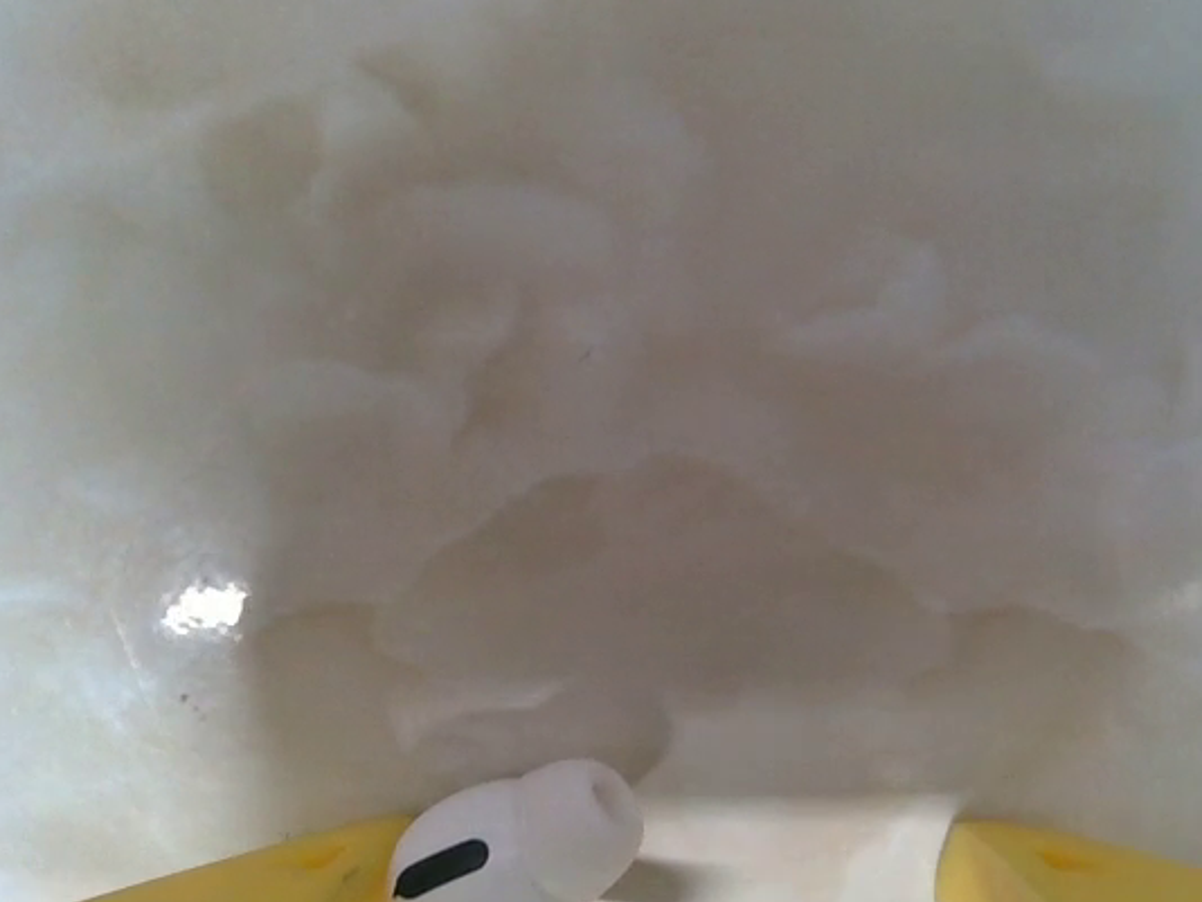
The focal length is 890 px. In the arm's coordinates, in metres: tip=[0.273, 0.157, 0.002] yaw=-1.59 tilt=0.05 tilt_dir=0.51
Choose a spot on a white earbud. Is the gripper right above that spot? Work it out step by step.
White earbud: at (518, 864)
Where the gripper would land: (690, 852)
Offset right in the picture: about -0.015 m
Offset up in the picture: about 0.010 m
Picture right, in the arm's axes = (cos(yaw), sin(yaw)) = (cos(-1.59), sin(-1.59)) = (-0.019, -1.000)
Picture up, in the arm's axes = (-sin(yaw), cos(yaw)) = (1.000, -0.019)
Move = offset right * picture right + offset up * picture up = -0.015 * (-0.019, -1.000) + 0.010 * (1.000, -0.019) = (0.010, 0.015) m
New position = tip + move = (0.273, 0.157) + (0.010, 0.015) = (0.283, 0.172) m
Distance to move = sqrt(0.010^2 + 0.015^2) = 0.018 m
Lined up (within 0.02 m)? 0.018 < 0.02, so yes
